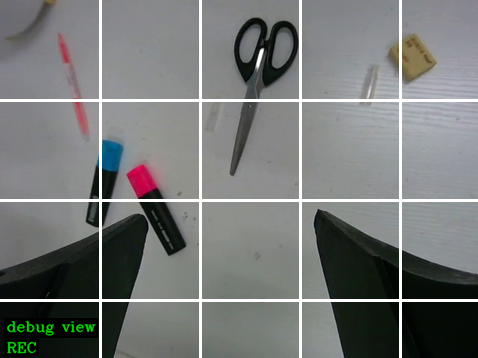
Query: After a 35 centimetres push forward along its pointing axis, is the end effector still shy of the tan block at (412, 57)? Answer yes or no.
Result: No
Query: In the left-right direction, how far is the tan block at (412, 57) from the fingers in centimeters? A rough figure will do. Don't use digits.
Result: Right fifteen centimetres
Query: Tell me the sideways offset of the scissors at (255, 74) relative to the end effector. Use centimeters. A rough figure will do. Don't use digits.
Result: Right two centimetres
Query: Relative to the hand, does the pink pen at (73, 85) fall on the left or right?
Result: Left
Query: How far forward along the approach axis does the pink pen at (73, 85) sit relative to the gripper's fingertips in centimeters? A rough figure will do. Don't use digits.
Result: Twenty-five centimetres
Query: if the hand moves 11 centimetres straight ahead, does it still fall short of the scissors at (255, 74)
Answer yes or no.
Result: Yes
